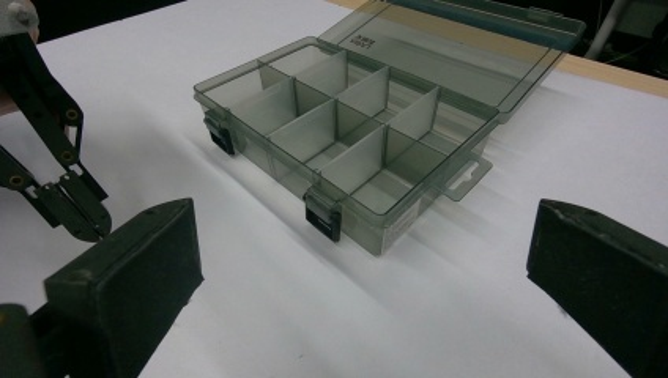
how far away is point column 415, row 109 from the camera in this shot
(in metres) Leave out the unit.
0.248

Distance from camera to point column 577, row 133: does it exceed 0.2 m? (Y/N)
Y

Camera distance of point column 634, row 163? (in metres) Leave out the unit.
0.250

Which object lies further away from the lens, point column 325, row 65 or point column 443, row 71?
point column 443, row 71

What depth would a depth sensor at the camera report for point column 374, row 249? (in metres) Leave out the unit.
0.202

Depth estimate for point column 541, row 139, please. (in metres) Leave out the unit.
0.273

